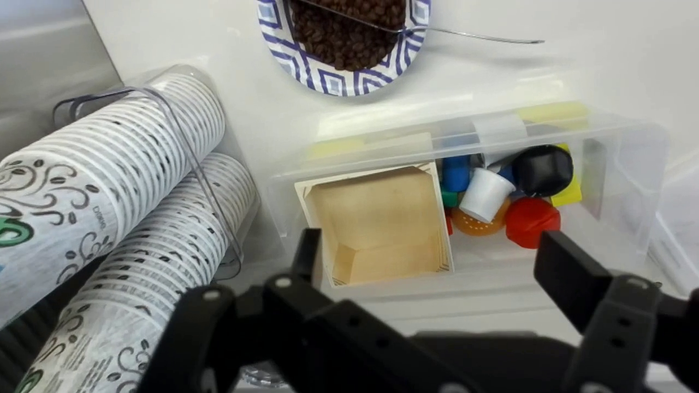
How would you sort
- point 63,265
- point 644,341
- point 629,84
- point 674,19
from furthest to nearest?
1. point 629,84
2. point 674,19
3. point 63,265
4. point 644,341

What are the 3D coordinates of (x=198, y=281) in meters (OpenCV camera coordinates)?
(-0.138, 0.075, 0.359)

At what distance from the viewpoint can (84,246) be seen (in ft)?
0.84

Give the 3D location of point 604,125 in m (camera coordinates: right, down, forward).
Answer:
(0.231, -0.066, 0.366)

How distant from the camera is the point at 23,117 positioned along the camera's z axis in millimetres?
345

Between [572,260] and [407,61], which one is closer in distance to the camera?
[572,260]

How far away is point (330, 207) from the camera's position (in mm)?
447

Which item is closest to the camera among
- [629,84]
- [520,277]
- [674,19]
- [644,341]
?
[644,341]

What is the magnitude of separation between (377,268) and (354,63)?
22.0 centimetres

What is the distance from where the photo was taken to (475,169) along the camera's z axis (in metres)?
0.43

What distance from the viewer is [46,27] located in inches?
14.82

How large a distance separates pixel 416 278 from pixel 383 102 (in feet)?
0.62

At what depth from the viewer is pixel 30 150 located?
0.860ft

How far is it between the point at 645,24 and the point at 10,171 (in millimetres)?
504

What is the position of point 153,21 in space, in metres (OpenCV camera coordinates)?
(-0.197, -0.175, 0.397)

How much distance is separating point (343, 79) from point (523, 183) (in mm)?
206

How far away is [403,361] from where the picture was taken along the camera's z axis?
7.7 centimetres

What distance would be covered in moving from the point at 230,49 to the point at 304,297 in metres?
0.36

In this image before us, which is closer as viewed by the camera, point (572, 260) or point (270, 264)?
point (572, 260)

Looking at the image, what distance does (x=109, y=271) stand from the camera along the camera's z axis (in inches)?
12.49

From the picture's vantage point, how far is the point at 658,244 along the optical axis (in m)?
0.48

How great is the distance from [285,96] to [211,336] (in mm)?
365

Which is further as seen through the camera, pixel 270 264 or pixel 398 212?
pixel 270 264
